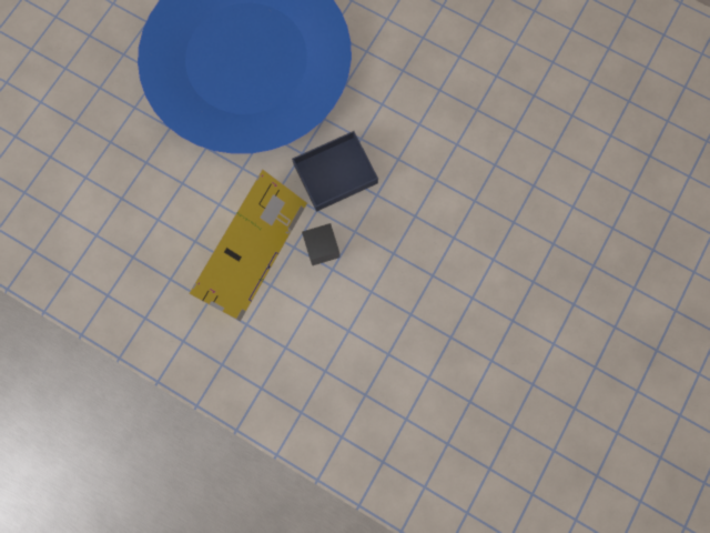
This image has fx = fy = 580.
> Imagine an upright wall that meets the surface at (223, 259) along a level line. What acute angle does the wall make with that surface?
49°
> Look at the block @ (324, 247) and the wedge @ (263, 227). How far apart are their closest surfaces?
0.017 meters
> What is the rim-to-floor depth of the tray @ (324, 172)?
0.017 meters
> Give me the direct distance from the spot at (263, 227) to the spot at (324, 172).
0.101 meters
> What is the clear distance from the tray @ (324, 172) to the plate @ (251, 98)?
0.020 meters
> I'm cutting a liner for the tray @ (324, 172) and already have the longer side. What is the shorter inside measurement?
0.063 meters
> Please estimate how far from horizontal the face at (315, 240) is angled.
0°
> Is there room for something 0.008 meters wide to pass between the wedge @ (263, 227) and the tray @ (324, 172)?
No
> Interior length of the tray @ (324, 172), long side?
0.078 meters
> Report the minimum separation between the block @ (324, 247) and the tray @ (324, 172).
0.027 meters
